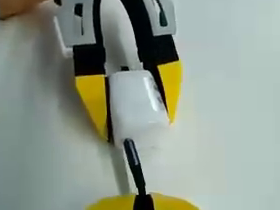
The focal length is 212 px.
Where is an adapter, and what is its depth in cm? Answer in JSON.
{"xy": [139, 104], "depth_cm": 13.9}
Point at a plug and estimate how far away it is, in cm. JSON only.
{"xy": [133, 159], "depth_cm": 13.1}
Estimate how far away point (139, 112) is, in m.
0.14
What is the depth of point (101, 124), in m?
0.14
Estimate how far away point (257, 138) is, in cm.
17.0
